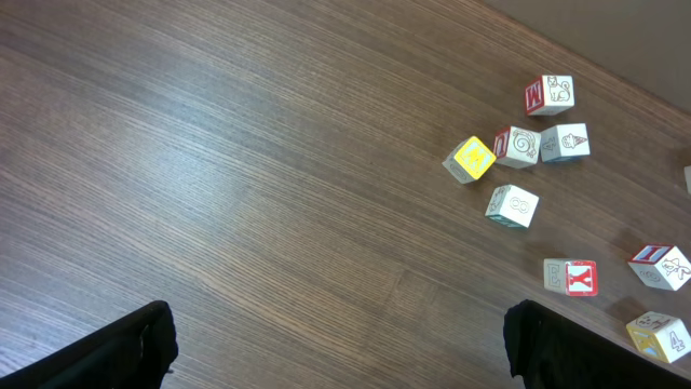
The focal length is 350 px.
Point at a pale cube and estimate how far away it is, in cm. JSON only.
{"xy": [565, 146], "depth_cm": 32.3}
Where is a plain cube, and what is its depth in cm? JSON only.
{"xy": [516, 141], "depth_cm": 31.9}
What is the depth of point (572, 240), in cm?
34.5
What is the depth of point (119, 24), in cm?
33.3
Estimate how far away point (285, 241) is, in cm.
32.3
